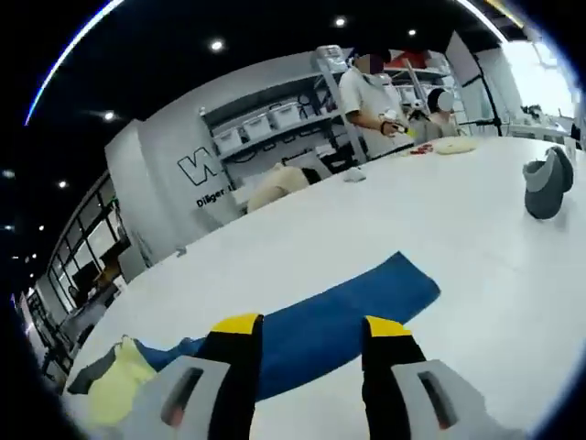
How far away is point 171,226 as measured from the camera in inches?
82.66

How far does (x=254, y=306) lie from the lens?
0.26 metres

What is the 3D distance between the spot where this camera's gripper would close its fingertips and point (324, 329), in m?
0.06

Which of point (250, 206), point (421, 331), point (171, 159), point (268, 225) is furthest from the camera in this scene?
point (171, 159)

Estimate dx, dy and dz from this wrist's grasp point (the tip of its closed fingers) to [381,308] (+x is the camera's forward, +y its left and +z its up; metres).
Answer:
(0.041, -0.064, -0.022)

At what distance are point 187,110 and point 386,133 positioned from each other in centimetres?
264.1

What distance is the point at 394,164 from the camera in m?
0.75

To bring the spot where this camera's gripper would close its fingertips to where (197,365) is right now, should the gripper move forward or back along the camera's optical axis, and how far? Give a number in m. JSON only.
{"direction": "back", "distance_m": 0.076}

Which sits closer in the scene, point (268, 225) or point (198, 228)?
point (268, 225)

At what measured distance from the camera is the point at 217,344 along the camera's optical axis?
0.07m

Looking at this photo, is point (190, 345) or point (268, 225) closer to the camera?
point (190, 345)

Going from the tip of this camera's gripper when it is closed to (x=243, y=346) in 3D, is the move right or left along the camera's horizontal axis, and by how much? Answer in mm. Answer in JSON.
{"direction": "left", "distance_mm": 38}

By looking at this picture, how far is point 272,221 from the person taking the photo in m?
0.65

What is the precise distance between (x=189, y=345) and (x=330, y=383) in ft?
0.62

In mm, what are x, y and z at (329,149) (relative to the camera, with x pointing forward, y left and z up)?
(2233, -304, 983)

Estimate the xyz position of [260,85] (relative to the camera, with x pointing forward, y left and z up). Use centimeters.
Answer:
(215.4, 63.1, 206.1)

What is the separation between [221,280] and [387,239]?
1.100 ft

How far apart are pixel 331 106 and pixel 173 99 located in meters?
2.36

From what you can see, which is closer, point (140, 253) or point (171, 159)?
point (140, 253)

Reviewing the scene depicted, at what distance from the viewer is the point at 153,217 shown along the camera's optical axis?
77.43 inches

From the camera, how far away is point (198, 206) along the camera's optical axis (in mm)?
2365

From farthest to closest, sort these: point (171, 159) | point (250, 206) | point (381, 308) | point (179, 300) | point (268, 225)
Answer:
point (171, 159), point (250, 206), point (268, 225), point (179, 300), point (381, 308)

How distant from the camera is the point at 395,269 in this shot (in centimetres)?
20.9

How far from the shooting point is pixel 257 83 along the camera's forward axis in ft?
7.00

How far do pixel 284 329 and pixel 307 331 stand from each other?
0.03 m

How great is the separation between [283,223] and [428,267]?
0.44m

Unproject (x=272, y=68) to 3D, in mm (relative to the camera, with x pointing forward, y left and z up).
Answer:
(2106, 479, 2404)
